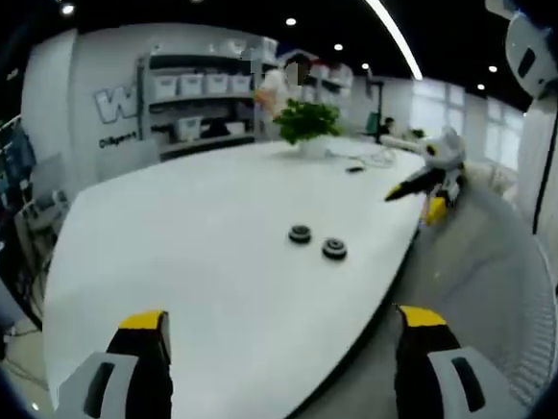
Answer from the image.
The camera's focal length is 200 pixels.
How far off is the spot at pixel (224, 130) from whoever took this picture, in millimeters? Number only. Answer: 2521
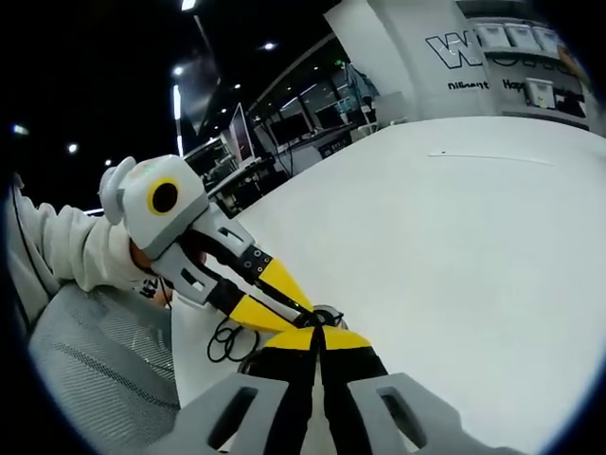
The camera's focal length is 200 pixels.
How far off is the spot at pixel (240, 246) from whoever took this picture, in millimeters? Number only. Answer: 154
